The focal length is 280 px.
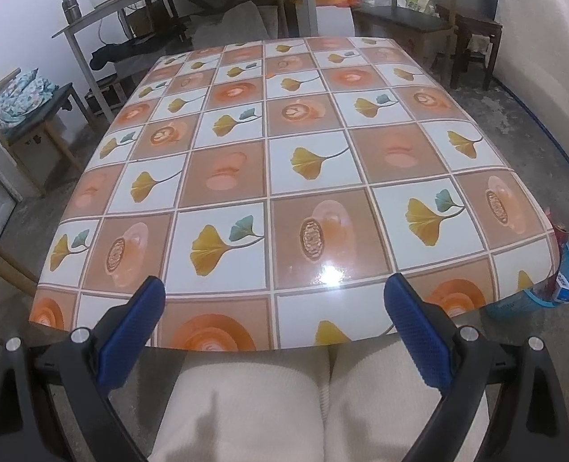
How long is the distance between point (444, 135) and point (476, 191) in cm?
9.5

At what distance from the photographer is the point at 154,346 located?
19.8 centimetres

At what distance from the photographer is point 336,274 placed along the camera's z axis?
0.217 m

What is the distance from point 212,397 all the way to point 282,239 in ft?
0.494

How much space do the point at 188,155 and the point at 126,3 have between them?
100.6cm

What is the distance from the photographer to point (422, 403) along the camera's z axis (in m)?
0.167

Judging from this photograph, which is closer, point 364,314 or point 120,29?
point 364,314

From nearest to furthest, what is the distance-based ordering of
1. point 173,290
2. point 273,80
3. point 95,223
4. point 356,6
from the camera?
point 173,290, point 95,223, point 273,80, point 356,6

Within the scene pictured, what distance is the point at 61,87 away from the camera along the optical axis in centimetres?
96.6

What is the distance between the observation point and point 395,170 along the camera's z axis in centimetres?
27.0

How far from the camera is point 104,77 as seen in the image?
1.370 metres

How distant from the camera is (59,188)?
116.0 cm

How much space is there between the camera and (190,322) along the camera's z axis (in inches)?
8.17

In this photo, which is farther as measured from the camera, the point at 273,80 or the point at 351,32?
the point at 351,32

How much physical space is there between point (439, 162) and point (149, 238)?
1.064 ft

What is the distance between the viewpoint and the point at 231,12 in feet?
3.746

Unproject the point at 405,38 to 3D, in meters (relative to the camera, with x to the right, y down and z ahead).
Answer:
(0.693, -1.046, 1.145)

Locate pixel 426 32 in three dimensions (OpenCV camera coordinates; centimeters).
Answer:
(57.2, -75.8, 76.3)

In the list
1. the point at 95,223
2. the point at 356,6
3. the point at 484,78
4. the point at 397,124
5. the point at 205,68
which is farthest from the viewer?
the point at 356,6

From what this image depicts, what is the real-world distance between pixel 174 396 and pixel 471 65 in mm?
2211

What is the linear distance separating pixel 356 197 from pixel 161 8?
215.7 centimetres

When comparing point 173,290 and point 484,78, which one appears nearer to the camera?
point 173,290

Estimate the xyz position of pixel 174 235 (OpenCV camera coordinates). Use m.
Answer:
(-0.108, 0.006, 0.257)
